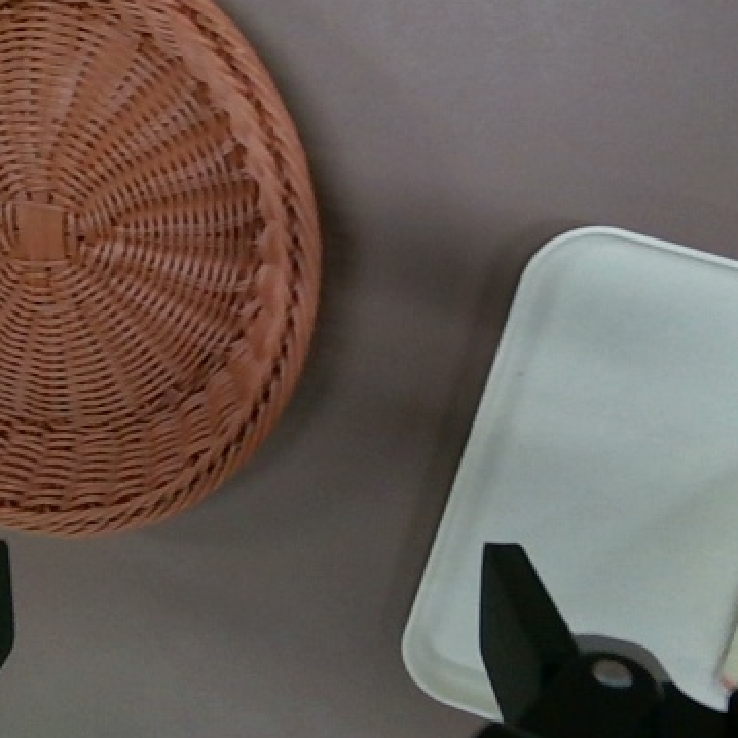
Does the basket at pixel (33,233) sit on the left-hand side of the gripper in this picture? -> yes
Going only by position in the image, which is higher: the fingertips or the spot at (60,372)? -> The spot at (60,372) is higher in the image.
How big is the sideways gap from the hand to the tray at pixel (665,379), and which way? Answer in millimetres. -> About 176 millimetres right, I think.
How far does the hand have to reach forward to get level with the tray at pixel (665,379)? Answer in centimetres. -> 20.2 centimetres along the approach axis.
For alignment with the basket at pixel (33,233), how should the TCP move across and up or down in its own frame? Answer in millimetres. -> Go 129 millimetres left and 43 millimetres up.
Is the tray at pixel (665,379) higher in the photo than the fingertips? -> Yes.
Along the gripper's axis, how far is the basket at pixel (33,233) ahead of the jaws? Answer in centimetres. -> 25.5 centimetres ahead.
